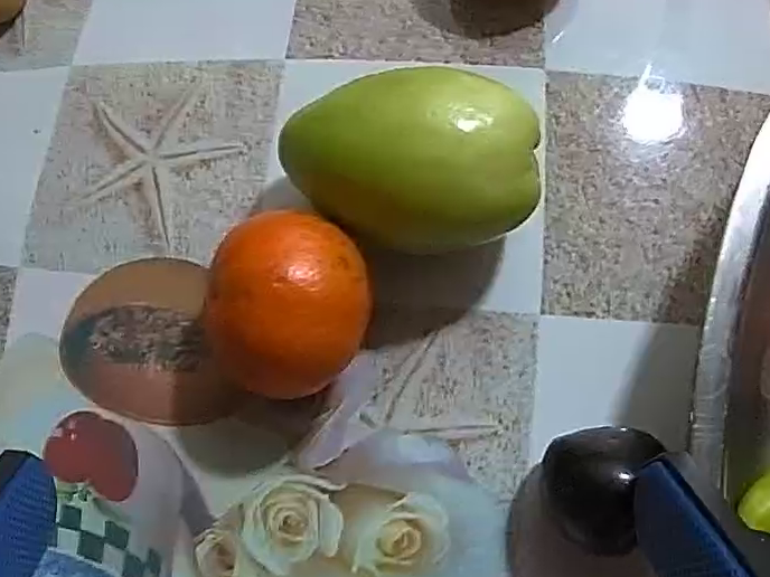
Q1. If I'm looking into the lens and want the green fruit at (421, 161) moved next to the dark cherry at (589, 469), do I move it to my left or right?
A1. left

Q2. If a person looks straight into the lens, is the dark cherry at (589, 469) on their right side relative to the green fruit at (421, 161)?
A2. no

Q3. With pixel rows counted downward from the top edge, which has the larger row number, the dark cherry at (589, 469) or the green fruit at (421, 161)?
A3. the dark cherry

